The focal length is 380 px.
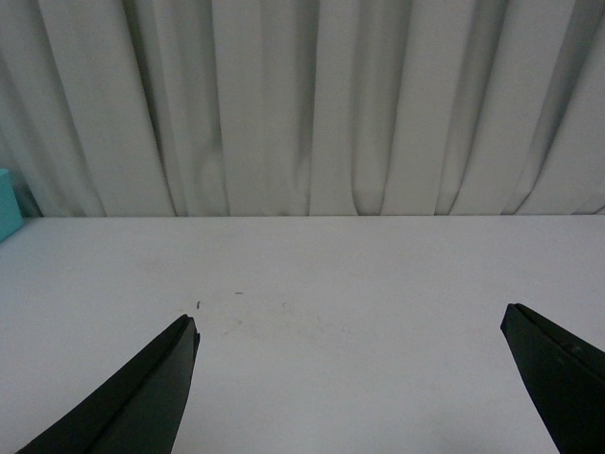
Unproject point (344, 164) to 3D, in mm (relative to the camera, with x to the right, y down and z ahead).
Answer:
(64, -95, 586)

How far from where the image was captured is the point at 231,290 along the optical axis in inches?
20.19

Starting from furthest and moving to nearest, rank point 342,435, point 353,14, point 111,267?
point 111,267 > point 353,14 > point 342,435

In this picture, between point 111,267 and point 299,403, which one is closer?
point 299,403

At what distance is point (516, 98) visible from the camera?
21.07 inches

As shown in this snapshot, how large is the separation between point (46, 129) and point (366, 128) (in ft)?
1.537

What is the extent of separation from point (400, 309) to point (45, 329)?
1.423 ft

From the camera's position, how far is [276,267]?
55.7cm

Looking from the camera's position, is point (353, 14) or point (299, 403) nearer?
point (299, 403)

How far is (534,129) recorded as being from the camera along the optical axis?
1.809 feet

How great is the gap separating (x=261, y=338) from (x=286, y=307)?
2.31 inches

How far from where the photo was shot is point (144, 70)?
535 mm

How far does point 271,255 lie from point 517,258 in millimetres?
368

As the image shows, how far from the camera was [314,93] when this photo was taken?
550 mm

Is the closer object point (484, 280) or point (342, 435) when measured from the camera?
point (342, 435)

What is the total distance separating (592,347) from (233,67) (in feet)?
1.679

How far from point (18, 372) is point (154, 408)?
438 mm

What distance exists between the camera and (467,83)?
544mm

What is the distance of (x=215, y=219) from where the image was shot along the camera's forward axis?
66.8 centimetres

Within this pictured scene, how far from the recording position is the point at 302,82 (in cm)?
53.8

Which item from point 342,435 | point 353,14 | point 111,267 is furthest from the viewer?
point 111,267

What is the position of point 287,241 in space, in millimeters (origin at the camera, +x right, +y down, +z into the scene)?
(-24, 23, 615)

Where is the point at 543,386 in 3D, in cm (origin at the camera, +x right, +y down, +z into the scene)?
(5.4, 3.6, 8.5)
